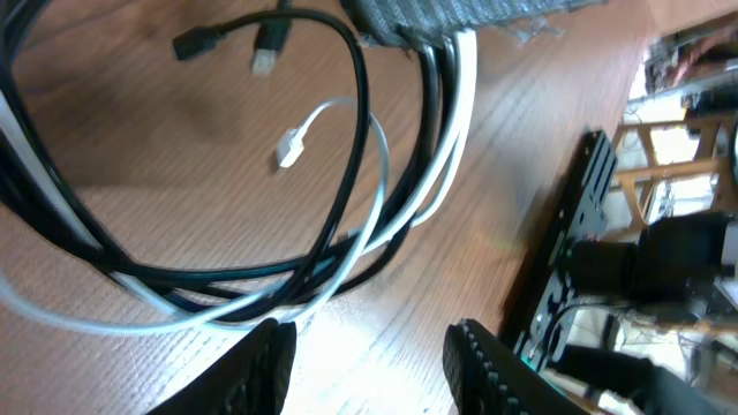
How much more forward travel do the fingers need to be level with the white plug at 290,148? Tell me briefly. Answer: Something like 0.177 metres.
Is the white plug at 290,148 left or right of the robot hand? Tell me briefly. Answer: Should be left.
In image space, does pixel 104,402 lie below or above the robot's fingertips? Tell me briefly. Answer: In the frame, pixel 104,402 is below the robot's fingertips.
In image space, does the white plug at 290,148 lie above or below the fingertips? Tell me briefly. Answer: The white plug at 290,148 appears above the fingertips in the picture.
